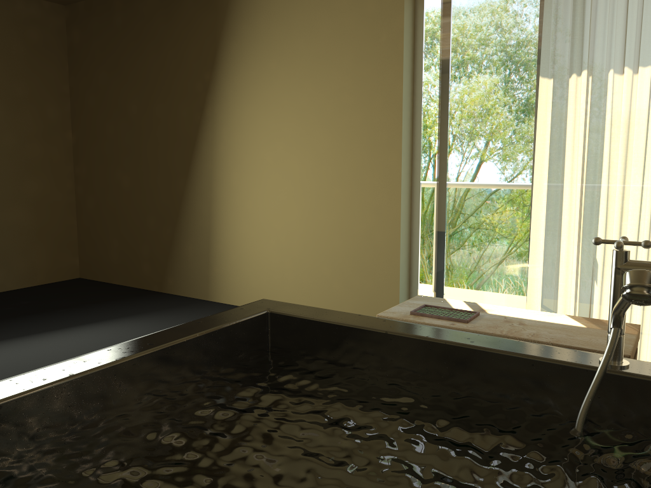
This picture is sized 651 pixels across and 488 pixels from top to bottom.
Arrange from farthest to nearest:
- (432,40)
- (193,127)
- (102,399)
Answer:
(193,127) > (432,40) > (102,399)

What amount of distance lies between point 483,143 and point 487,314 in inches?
48.3

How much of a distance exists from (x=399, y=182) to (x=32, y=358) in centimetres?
250

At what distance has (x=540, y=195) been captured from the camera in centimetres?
318

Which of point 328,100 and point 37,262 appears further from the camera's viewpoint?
point 37,262

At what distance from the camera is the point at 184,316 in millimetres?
4266

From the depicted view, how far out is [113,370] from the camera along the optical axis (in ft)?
3.65

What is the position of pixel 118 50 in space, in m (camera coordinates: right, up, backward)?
(-1.86, 1.66, -5.06)

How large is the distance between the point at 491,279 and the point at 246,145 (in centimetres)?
208

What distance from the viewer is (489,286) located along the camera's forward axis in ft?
11.9

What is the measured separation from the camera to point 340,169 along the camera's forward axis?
3929 millimetres

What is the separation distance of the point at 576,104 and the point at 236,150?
2.47 m

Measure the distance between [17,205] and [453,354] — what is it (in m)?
5.03

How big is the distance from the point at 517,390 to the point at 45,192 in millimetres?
5256

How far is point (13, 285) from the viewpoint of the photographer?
17.0 feet

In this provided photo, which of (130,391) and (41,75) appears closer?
(130,391)

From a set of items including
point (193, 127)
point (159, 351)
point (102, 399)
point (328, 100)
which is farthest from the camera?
point (193, 127)

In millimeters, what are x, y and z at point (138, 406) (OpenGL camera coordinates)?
(-387, -356, -1169)

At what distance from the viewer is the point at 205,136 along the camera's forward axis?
4.59 meters

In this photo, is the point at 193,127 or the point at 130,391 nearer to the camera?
the point at 130,391

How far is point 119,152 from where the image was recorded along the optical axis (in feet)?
17.0

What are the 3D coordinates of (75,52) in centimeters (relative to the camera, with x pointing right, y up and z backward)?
(-240, 175, -540)

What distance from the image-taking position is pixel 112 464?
0.95m
